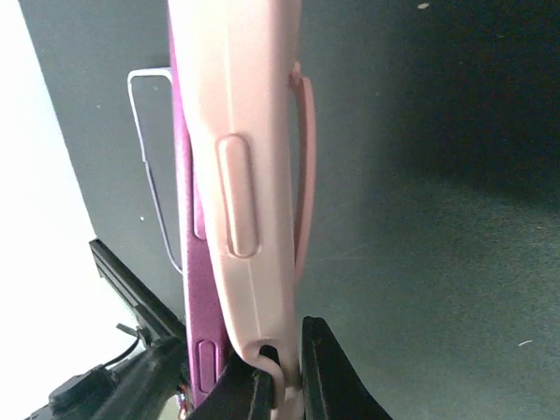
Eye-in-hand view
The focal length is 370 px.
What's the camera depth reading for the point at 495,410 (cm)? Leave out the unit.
12.8
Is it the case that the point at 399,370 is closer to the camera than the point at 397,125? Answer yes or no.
No
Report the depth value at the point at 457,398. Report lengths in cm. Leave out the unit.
13.9
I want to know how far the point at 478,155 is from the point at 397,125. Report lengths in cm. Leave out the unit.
2.7
